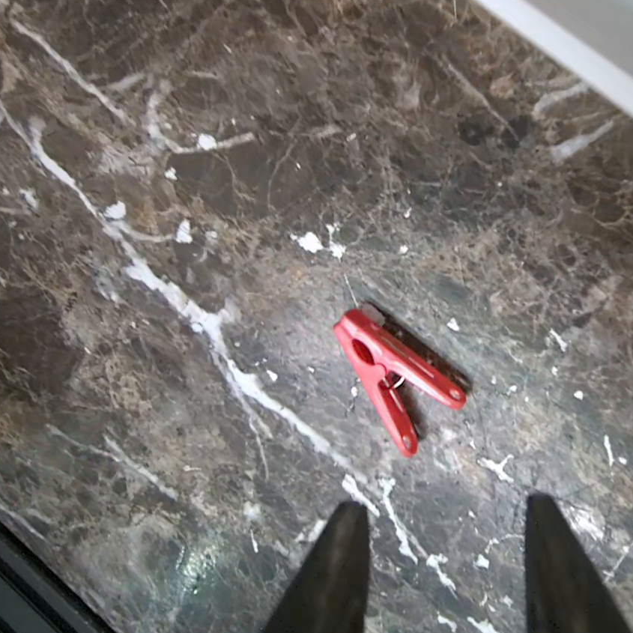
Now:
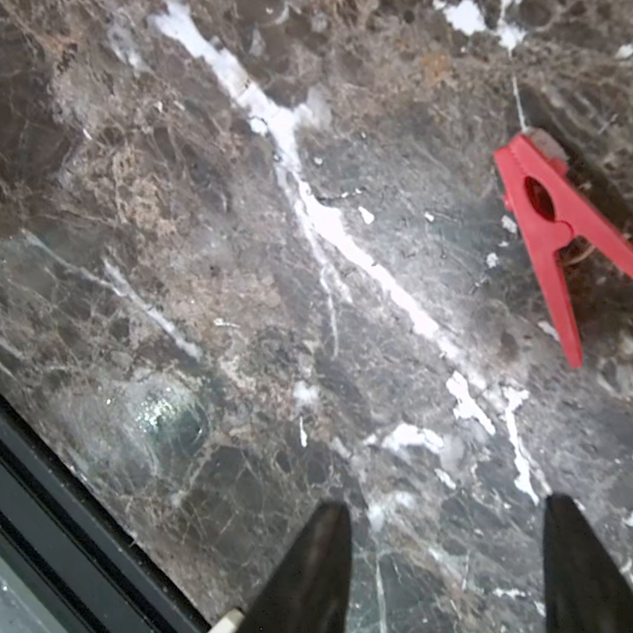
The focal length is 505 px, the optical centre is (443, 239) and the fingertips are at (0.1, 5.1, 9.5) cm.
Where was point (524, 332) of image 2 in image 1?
[383, 437]
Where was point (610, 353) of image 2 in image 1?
[438, 442]
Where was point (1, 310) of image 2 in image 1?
[34, 488]
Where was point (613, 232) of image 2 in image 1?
[418, 361]
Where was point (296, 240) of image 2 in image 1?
[230, 400]
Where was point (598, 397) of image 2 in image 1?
[437, 474]
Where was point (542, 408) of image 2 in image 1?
[405, 490]
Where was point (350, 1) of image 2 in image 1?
[242, 242]
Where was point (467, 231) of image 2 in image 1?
[334, 375]
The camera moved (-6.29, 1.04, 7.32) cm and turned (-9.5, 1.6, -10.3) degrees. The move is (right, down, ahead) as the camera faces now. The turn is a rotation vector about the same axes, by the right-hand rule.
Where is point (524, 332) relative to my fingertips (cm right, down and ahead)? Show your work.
Match in image 1: (383, 437)
Lens distortion: small
With the camera's turn undone = (383, 437) rotated by (9.5, -1.6, 10.3) degrees = (346, 332)
Parallax in x = 346 - 524 = -178 px
Pixels from centre = 346 - 443 = -97 px
Depth = (focal length * move right - pixels from centre * move ahead) / parallax = (505 * (-6.29) - (-97) * 7.32) / (-178) = (-3176.45 - (-710.04)) / (-178) = -2466.41 / (-178) = 13.9 cm
Right of the camera: about 2.2 cm
Down from the camera: about 2.4 cm
From the fingertips = (right, down, depth) - fingertips = (2.2, 2.4, 13.9) - (0.1, 5.1, 9.5) = (2.1, -2.7, 4.4) cm
Would the fingertips close on that exact spot? no
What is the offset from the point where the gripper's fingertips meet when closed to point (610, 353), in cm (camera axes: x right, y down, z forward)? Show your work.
Match in image 1: (438, 442)
Lens distortion: small
With the camera's turn undone = (438, 442) rotated by (9.5, -1.6, 10.3) degrees = (397, 346)
Parallax in x = 397 - 610 = -213 px
Pixels from centre = 397 - 443 = -46 px
Depth = (focal length * move right - pixels from centre * move ahead) / parallax = (505 * (-6.29) - (-46) * 7.32) / (-213) = (-3176.45 - (-336.72)) / (-213) = -2839.73 / (-213) = 13.3 cm
Right of the camera: about 4.4 cm
Down from the camera: about 2.8 cm
From the fingertips = (right, down, depth) - fingertips = (4.4, 2.8, 13.3) - (0.1, 5.1, 9.5) = (4.3, -2.3, 3.8) cm
Would the fingertips close on that exact spot? no
